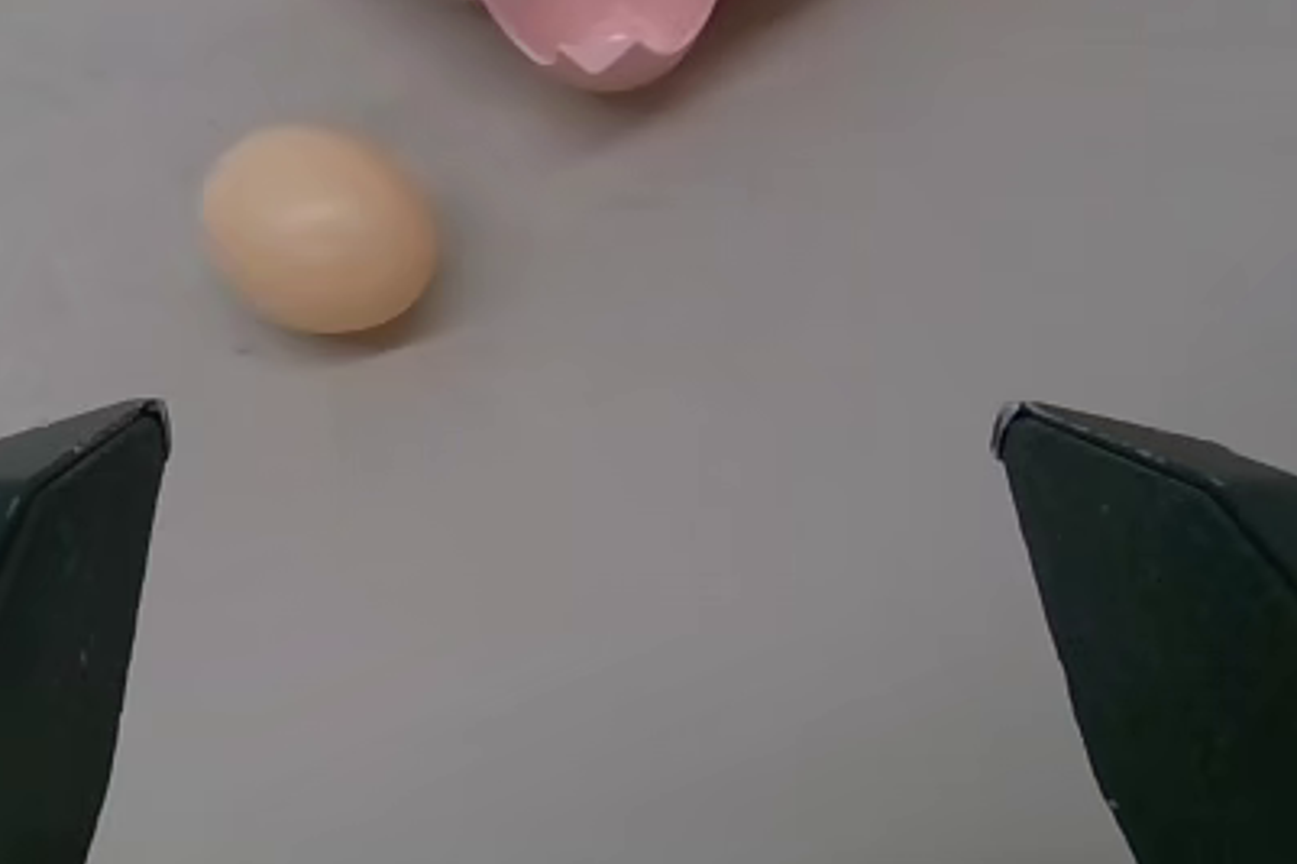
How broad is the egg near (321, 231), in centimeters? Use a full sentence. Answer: Measured across, the egg near (321, 231) comes to 4.6 centimeters.
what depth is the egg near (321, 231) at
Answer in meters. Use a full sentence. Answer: In camera coordinates, the egg near (321, 231) has a depth of 0.236 meters.
